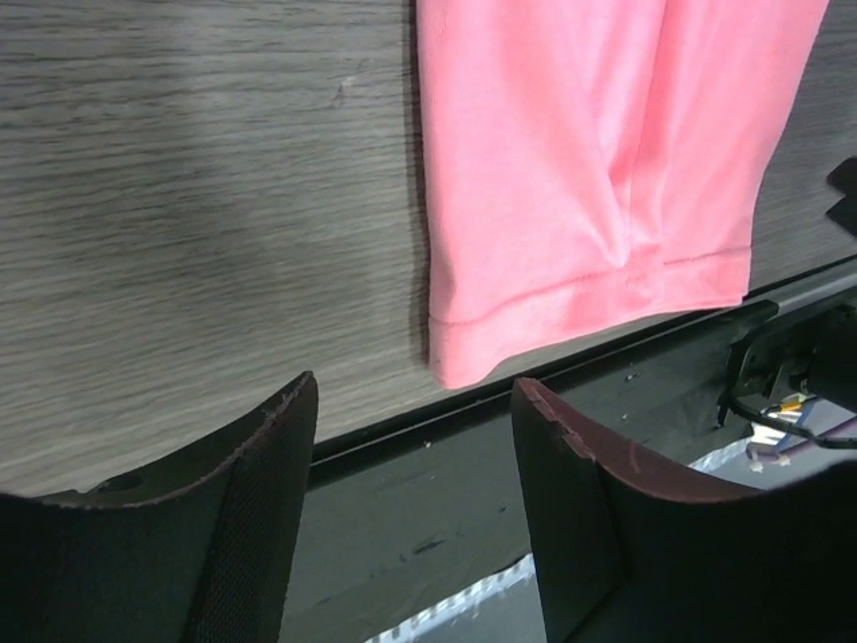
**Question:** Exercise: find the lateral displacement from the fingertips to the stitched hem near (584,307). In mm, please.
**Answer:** About 68 mm right, I think.

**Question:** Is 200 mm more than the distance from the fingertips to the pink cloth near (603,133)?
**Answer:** yep

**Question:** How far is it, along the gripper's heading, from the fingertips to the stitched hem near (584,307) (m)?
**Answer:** About 0.063 m along the axis.

